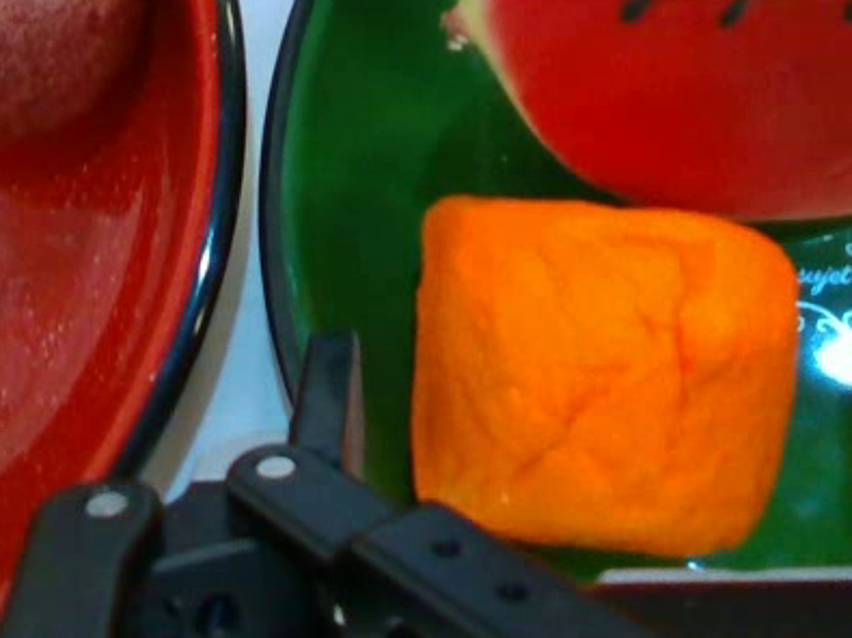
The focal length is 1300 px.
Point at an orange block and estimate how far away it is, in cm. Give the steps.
Location: (607, 367)
Edges: (417, 359), (793, 395)
Apparent size = √((793 - 417)² + (395 - 359)²) = 378 px
Actual size ≈ 5.6 cm
Depth = focal length × actual size / apparent size = 1300 × 5.6 / 378 = 19.3 cm
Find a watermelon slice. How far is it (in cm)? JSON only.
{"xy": [842, 31], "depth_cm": 19.5}
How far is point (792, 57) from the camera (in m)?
0.197
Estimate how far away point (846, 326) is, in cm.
23.6
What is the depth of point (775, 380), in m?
0.188
